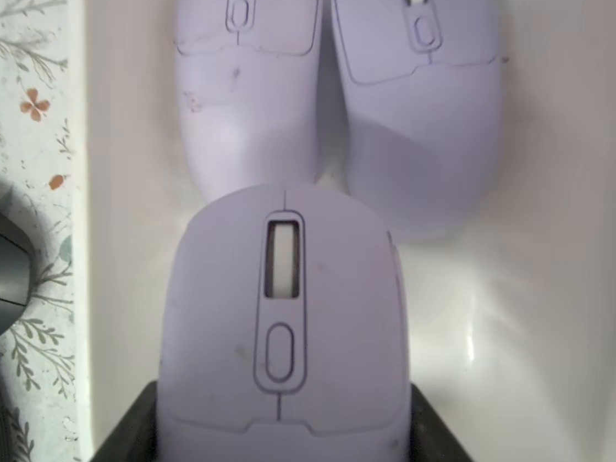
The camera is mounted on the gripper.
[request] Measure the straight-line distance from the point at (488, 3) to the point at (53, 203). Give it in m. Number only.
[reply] 0.211
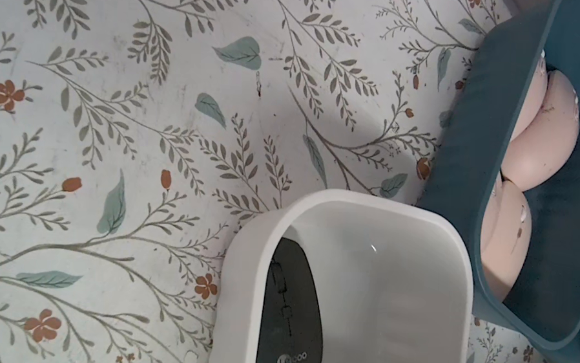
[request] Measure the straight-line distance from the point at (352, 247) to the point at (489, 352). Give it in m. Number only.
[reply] 0.200
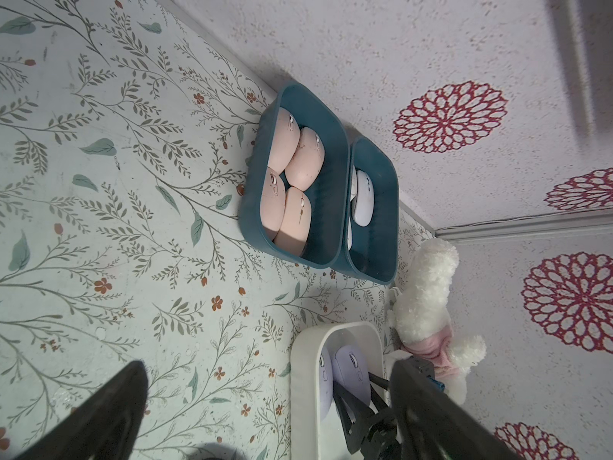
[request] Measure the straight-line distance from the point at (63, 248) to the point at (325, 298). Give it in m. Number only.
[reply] 0.366
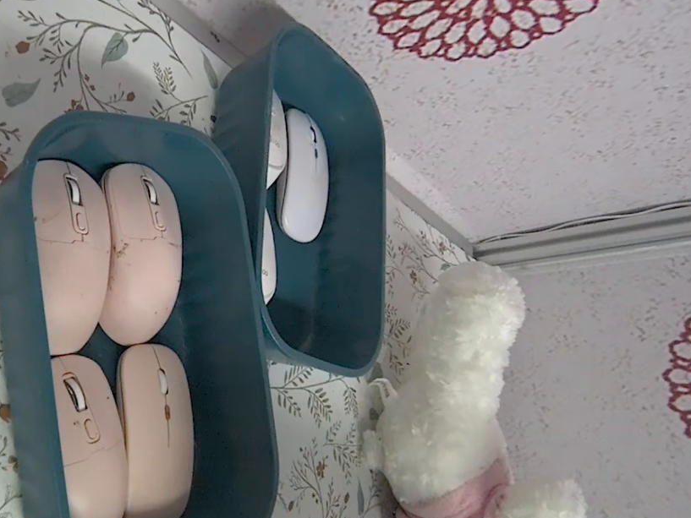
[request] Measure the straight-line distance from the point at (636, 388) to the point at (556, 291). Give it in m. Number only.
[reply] 0.147
